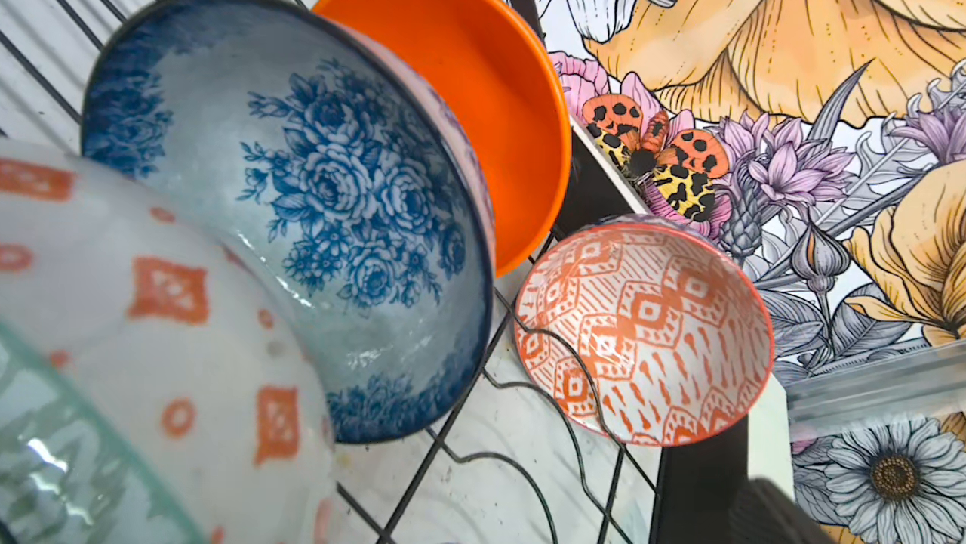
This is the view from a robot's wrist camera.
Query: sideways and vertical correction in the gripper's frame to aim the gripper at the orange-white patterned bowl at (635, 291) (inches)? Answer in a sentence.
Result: The alignment correction needed for the orange-white patterned bowl at (635, 291) in the tool frame is 3in right and 3in down.
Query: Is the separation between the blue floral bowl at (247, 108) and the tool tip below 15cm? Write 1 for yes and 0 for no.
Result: 1
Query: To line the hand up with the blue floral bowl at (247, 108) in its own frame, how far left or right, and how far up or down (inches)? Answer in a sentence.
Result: The sideways and vertical offset from the gripper's axis to the blue floral bowl at (247, 108) is 3in left and 2in up.
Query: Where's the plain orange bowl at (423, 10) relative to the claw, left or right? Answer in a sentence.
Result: For alignment with the plain orange bowl at (423, 10), the direction of travel is left.
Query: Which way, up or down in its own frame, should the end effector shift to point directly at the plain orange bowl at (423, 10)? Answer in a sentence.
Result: In gripper coordinates, the vertical direction toward the plain orange bowl at (423, 10) is up.
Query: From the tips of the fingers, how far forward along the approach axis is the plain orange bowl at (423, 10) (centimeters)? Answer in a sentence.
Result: The axial distance from the jaws to the plain orange bowl at (423, 10) is 13cm.
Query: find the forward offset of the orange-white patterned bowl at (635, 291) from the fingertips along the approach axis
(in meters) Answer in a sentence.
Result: Along where the gripper points, the separation between its tips and the orange-white patterned bowl at (635, 291) is 0.17m.
